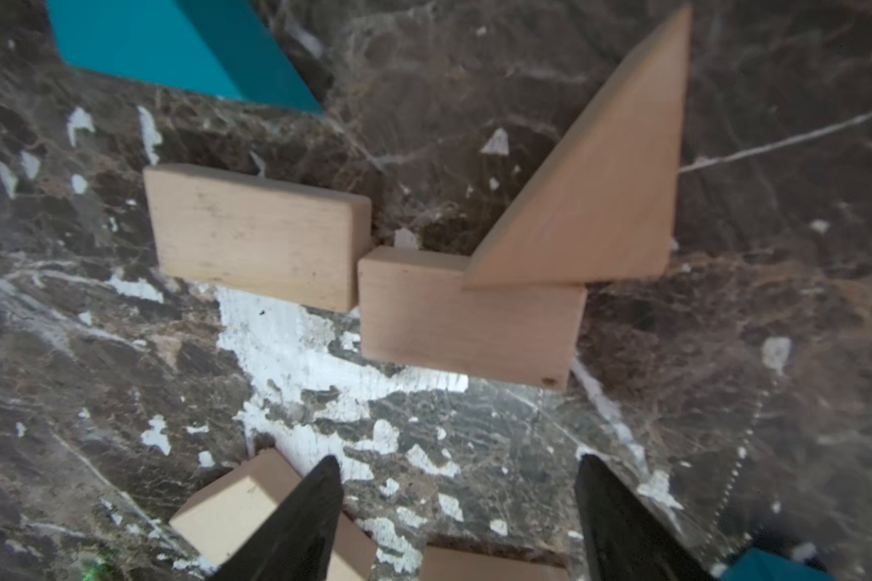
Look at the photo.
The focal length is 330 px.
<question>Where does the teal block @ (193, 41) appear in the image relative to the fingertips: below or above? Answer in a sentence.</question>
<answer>In the image, the teal block @ (193, 41) is above the fingertips.</answer>
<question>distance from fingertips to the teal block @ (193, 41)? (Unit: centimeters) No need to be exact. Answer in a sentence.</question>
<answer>From the end effector fingertips to the teal block @ (193, 41) it is 11 cm.</answer>
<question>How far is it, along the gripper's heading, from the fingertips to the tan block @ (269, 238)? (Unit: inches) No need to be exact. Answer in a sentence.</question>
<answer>To be level with the tan block @ (269, 238), the gripper must still advance 1 in.</answer>
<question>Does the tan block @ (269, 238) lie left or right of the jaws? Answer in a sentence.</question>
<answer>To grasp the tan block @ (269, 238), the jaws have to slide left.</answer>
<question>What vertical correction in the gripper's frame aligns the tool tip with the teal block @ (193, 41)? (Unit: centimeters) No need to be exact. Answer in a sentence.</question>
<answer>For the arm to point straight at the teal block @ (193, 41), its up/down shift in the gripper's frame is 10 cm up.</answer>
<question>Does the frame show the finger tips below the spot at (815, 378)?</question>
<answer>Yes.</answer>
